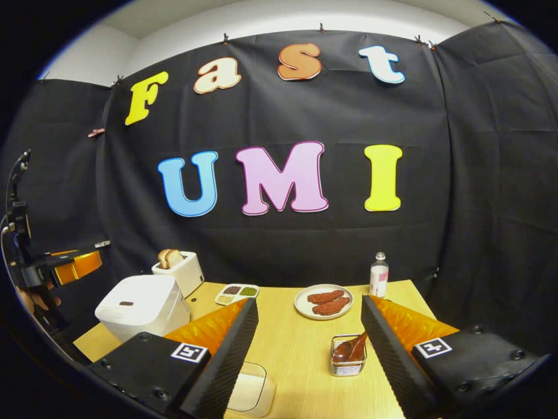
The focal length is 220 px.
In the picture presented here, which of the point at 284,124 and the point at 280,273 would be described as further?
the point at 280,273

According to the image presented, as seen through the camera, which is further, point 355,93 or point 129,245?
point 129,245

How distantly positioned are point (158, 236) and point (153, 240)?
4.4 cm

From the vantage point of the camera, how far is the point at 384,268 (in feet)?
1.901

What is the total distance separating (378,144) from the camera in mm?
742

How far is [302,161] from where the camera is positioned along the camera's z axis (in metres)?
0.795

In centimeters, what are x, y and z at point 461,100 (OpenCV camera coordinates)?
(81.7, -58.3, 55.0)

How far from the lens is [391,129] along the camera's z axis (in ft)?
2.376

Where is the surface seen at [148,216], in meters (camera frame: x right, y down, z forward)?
(-0.649, 0.038, 0.894)

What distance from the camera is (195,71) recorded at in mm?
773

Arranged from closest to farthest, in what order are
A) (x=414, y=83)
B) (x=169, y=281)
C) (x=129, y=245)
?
1. (x=169, y=281)
2. (x=414, y=83)
3. (x=129, y=245)

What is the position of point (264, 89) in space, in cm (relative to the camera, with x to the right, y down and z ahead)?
(-8.0, -57.7, 76.3)

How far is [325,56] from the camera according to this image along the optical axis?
2.334ft

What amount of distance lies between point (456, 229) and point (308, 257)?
0.692 meters

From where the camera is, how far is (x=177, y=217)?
0.912m

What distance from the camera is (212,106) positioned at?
31.72 inches

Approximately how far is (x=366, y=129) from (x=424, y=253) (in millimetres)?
684

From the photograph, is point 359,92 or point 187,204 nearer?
point 359,92

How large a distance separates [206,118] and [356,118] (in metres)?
0.646

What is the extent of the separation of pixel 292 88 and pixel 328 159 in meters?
0.391

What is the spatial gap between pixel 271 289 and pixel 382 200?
1.982ft

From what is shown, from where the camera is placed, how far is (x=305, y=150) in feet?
2.579

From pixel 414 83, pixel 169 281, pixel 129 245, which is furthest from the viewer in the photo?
pixel 129 245
